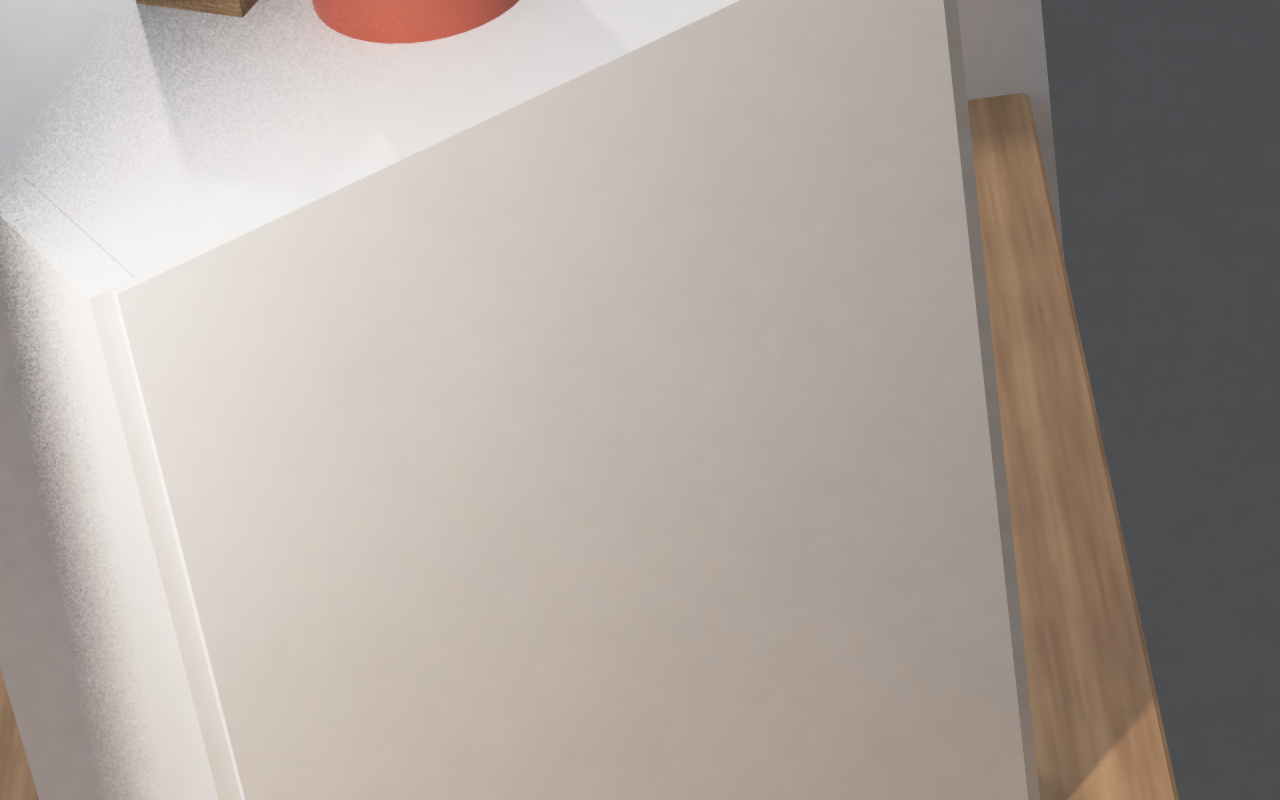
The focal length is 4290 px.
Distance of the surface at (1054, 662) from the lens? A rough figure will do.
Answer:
1.8 m.
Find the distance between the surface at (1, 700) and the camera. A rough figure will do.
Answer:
1.8 m.
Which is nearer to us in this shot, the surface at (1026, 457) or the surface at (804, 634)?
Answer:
The surface at (804, 634).
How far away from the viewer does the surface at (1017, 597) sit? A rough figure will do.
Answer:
1.6 m.
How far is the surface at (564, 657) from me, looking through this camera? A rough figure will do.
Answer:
1.5 m.
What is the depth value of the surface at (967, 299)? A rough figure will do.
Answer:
1.5 m.
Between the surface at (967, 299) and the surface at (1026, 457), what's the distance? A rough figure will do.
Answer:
0.4 m.
